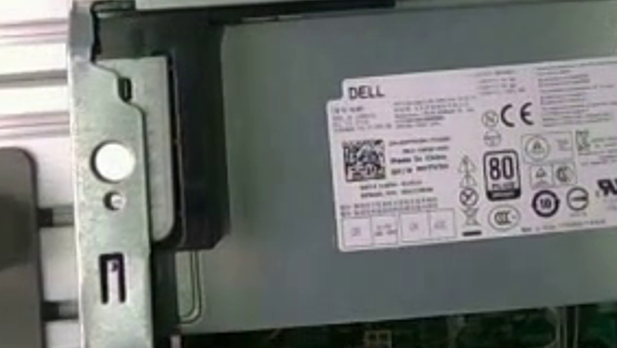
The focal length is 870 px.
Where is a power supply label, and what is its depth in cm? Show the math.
Location: (499, 152)
Endpoints: (477, 68), (492, 238)
Span in the image = √((492 - 477)² + (238 - 68)²) = 171 px
Real span ≈ 4.3 cm
Distance from the camera = focal length × real span / span in the image = 870 × 4.3 / 171 = 21.9 cm
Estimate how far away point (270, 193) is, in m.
0.214
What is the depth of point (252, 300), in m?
0.213
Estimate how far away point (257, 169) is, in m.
0.215
